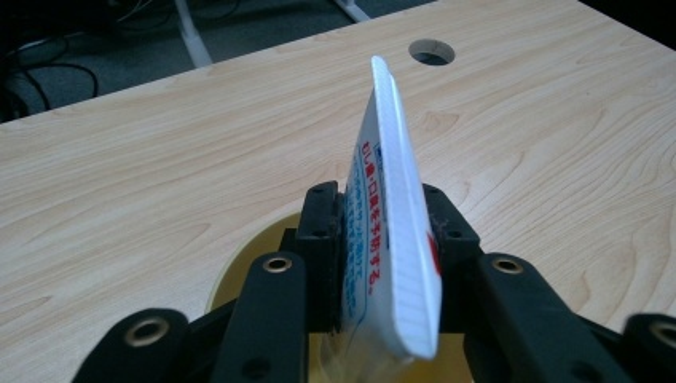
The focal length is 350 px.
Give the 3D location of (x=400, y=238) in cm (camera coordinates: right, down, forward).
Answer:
(1.2, 0.9, 6.2)

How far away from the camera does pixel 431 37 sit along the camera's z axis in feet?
1.258

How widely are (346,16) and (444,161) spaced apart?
156.7 cm

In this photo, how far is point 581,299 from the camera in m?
0.217

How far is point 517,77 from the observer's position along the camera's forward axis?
348 mm

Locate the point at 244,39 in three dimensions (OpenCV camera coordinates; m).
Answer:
(-0.396, -0.654, 1.482)

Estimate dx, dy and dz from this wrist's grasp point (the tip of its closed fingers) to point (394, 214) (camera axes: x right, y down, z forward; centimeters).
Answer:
(0.0, -0.2, -4.8)

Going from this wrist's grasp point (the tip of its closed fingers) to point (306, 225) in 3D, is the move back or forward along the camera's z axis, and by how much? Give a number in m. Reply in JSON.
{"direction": "back", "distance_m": 0.027}

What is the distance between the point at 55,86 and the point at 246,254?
1.609 m

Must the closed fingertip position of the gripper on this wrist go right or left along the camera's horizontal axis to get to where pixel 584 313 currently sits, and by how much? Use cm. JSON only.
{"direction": "right", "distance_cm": 14.3}

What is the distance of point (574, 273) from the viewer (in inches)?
8.94

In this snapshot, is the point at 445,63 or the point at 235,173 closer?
the point at 235,173

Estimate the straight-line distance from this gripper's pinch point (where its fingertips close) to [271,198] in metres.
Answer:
0.151

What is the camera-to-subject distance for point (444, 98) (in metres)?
0.324

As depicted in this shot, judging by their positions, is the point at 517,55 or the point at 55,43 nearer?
the point at 517,55

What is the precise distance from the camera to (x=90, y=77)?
1314 millimetres

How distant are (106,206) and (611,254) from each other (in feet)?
1.162

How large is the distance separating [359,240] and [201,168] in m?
0.221

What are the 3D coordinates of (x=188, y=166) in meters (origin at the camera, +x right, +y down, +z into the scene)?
(-0.114, -0.019, 0.265)

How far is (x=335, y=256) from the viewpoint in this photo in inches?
3.25

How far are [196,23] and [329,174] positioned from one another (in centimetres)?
159.0

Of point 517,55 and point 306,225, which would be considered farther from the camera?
point 517,55

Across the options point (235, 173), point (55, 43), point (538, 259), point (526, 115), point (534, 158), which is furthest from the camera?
point (55, 43)

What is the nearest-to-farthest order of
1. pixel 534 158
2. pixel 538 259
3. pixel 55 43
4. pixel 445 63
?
pixel 538 259, pixel 534 158, pixel 445 63, pixel 55 43

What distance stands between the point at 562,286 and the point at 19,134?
1.375 ft

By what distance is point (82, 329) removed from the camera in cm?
19.5

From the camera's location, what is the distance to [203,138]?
11.15 inches
